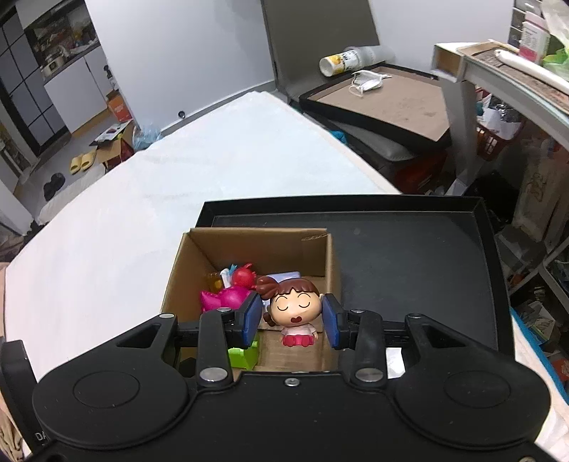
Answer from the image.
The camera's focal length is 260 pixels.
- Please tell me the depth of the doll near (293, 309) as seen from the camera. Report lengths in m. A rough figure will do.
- About 0.13 meters
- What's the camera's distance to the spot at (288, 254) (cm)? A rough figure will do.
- About 28 centimeters
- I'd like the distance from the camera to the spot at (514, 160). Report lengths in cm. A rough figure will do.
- About 54 centimeters
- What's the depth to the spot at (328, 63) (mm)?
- About 651 millimeters
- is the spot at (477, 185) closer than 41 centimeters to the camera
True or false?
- False
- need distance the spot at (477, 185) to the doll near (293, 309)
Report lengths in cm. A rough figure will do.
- About 71 centimeters
